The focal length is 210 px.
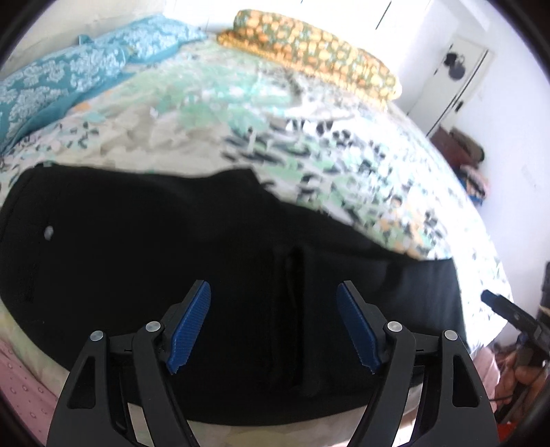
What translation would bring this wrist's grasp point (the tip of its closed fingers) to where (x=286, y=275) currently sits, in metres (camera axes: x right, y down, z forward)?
(0.014, 0.010, 0.062)

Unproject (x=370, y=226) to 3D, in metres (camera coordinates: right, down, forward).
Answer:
(0.149, -0.001, 0.299)

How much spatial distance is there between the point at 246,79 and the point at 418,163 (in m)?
0.630

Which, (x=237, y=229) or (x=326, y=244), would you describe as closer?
(x=237, y=229)

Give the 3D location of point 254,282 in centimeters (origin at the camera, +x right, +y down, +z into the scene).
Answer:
(-1.6, 4.8, 18.0)

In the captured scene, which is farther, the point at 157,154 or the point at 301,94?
the point at 301,94

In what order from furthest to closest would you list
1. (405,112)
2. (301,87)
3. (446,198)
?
(405,112) > (301,87) > (446,198)

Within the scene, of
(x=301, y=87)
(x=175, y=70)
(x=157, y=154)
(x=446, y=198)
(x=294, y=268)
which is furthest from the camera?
(x=301, y=87)

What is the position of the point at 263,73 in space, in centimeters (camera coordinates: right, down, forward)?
(-3.1, -57.3, 63.8)

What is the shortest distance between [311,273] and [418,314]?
0.170 meters

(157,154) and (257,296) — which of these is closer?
(257,296)

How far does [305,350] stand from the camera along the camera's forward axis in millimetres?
154

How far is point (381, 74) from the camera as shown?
0.750 meters

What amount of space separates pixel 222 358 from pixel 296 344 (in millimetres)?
63

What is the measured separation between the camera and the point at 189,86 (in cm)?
40.5

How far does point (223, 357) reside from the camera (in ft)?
0.446

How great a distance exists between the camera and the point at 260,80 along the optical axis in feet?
1.835

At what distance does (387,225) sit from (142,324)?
13.91 inches

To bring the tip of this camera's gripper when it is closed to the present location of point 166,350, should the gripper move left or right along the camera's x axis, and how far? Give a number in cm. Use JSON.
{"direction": "left", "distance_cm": 3.9}

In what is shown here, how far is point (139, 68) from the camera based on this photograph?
417mm

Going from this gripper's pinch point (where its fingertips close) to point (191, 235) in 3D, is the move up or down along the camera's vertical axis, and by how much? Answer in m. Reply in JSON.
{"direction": "up", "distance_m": 0.028}

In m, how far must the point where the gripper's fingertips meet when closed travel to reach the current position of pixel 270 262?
0.065

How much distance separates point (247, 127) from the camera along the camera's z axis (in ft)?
1.207

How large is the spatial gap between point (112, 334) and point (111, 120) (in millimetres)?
360

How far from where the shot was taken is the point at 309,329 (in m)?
0.166

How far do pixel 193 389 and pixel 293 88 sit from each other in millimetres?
773

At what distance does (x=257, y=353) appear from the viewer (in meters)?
0.146
